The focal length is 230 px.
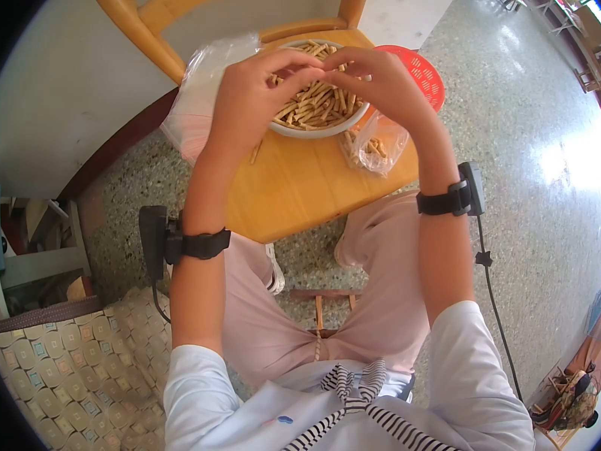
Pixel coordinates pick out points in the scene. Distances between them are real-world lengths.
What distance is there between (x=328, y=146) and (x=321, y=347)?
36.2 cm

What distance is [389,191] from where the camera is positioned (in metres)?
0.37

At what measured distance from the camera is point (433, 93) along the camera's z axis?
1.065 ft

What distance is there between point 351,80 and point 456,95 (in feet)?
3.10

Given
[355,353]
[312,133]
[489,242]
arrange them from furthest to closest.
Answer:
[489,242]
[355,353]
[312,133]

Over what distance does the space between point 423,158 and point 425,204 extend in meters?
0.05

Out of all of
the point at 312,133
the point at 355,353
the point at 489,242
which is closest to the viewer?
the point at 312,133

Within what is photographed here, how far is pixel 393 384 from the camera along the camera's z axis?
1.105ft

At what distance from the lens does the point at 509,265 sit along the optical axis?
2.543 feet

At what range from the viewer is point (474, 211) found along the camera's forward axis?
22.8 centimetres

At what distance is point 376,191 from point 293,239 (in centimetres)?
47.5

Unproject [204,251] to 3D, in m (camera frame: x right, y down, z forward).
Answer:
(-0.098, 0.027, 0.219)

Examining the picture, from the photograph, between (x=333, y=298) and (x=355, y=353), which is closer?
(x=355, y=353)

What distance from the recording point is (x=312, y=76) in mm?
182

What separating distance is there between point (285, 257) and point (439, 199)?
644 mm

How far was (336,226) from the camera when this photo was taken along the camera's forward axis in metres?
0.80

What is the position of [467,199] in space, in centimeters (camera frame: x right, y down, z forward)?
(20.3, -3.2, 22.6)

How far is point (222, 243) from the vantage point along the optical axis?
0.779 ft

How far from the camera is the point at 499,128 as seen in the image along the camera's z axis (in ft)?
2.49

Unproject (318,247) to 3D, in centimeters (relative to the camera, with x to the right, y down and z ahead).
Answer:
(6.1, 7.5, 80.1)

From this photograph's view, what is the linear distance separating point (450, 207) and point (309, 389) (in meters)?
0.36
